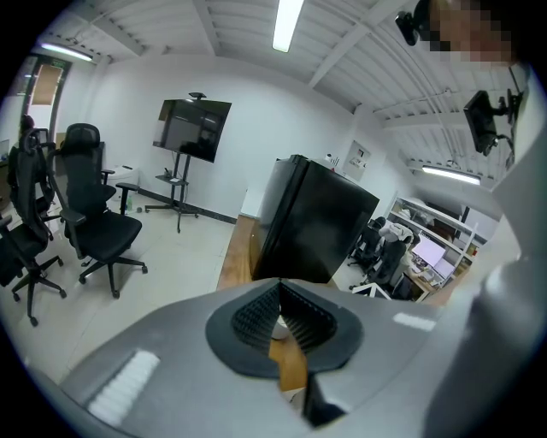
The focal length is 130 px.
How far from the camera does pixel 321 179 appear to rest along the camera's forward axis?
0.363 meters

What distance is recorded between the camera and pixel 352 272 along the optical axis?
85.22 inches

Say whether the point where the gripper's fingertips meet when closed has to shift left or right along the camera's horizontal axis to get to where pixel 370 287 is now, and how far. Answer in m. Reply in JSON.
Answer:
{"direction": "right", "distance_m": 0.174}

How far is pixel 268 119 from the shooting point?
171.1 centimetres

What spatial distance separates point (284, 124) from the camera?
1762 mm

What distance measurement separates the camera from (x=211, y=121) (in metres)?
1.182

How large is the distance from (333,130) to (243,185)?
1.801 metres

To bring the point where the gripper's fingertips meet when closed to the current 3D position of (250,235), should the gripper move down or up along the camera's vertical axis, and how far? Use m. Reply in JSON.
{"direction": "down", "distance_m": 0.061}

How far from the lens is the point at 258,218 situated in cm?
66.5

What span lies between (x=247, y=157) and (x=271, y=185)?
62.49 inches

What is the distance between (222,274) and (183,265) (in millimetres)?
1044

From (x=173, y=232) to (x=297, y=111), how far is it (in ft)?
8.319

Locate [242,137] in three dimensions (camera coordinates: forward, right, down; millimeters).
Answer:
(1770, -498, -1214)

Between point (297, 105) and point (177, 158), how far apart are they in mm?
2000

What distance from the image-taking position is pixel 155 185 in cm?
180.1

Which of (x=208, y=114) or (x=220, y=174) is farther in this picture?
(x=220, y=174)

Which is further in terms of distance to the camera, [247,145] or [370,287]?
[247,145]

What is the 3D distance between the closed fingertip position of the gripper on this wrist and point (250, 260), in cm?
49.4

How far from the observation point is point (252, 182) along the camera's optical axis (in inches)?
80.72

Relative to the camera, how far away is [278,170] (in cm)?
51.8

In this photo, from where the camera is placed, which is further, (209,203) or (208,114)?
(209,203)

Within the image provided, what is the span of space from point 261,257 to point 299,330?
1.253 ft

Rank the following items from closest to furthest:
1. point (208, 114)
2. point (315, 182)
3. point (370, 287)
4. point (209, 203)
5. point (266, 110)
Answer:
1. point (370, 287)
2. point (315, 182)
3. point (208, 114)
4. point (266, 110)
5. point (209, 203)

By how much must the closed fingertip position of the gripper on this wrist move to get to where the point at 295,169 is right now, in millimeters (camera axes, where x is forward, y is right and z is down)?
(243, 50, -186)

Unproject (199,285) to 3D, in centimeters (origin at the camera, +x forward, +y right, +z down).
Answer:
(103.3, -70.7, 64.8)

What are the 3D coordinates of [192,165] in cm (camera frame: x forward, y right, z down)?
(181.4, -133.0, -82.7)

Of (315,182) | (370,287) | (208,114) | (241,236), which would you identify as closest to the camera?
(370,287)
